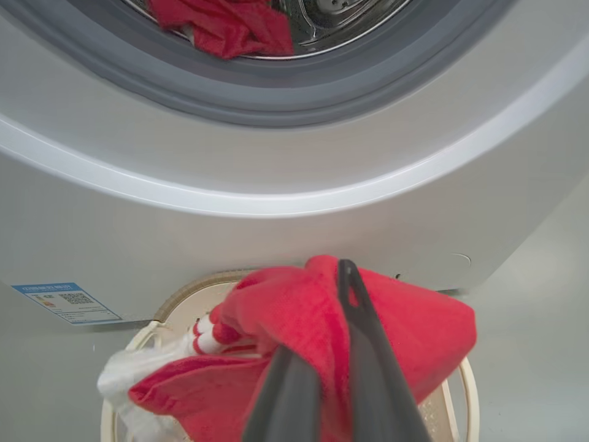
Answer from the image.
### From where the camera stands, is the point at <86, 164> or the point at <543, 376> closer?
the point at <86, 164>

### Distance from camera: which is greater, the point at <510, 276> or the point at <277, 237>?
the point at <510, 276>

### How far off is the point at <329, 202> from whoever took this picture?
approx. 25.5 cm

### Estimate the camera's range to the point at <530, 41>.
approx. 16.1 cm

### Distance of the point at <68, 85> from the lens?
approx. 19.2 cm

